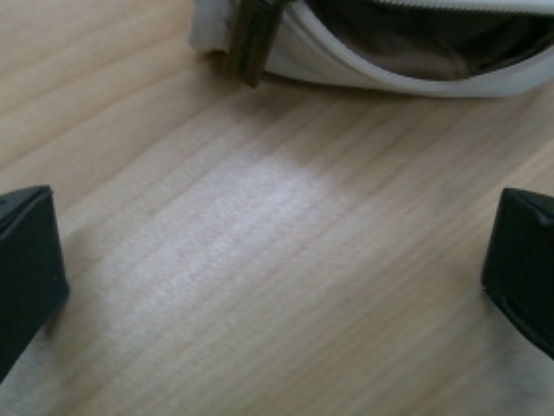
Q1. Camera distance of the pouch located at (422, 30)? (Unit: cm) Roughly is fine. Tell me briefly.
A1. The depth of the pouch located at (422, 30) is 11 centimeters.

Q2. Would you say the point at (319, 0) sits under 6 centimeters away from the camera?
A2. no

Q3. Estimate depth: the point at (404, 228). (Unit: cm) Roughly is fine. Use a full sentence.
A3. Looking through the camera, the point at (404, 228) is about 10 centimeters away.

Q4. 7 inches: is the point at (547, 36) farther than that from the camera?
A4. no

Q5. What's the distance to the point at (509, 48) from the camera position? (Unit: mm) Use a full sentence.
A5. Measured from the camera, the point at (509, 48) is 110 millimeters away.

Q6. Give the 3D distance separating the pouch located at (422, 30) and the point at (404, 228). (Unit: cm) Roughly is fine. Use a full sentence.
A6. The real-world distance between the pouch located at (422, 30) and the point at (404, 228) is approximately 5 centimeters.

